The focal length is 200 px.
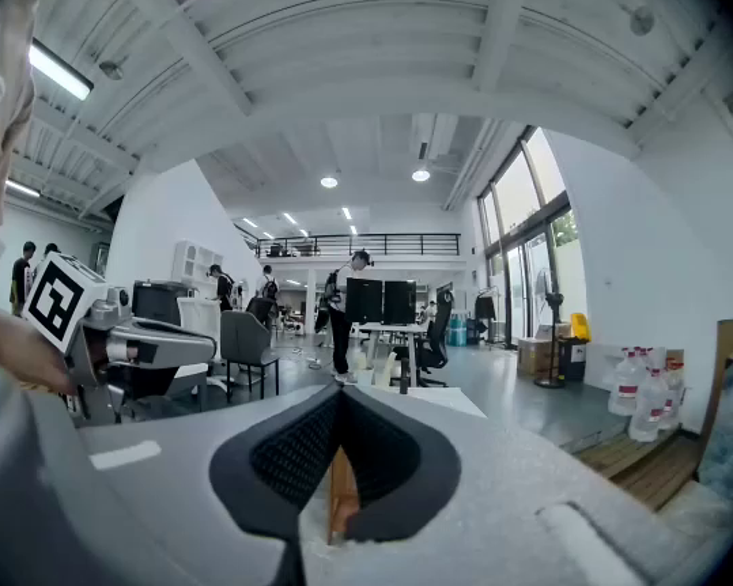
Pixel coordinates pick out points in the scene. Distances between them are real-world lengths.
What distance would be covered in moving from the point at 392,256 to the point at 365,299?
4.532 m

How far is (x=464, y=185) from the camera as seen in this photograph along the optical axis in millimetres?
5164

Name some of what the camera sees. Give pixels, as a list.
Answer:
- railed mezzanine [369,245]
- high ribbed ceiling [355,82]

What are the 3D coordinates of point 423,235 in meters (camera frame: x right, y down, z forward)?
(1.895, -1.859, 6.540)

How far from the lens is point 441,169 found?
528.9 centimetres

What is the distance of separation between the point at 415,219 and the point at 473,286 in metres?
2.886

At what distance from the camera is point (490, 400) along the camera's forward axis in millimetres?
1780

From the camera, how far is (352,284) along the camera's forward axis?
203.8 centimetres

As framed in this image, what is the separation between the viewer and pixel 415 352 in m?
1.925

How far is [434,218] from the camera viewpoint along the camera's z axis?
259.82 inches

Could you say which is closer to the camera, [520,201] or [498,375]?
[498,375]

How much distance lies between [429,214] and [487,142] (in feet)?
10.358

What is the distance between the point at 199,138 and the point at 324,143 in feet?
15.509

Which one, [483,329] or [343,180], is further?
[343,180]

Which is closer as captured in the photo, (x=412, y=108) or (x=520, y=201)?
(x=412, y=108)

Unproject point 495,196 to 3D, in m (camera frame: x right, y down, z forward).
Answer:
(3.310, -2.383, 4.516)

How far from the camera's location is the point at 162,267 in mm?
2238

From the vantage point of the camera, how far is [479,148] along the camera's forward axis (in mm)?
3841
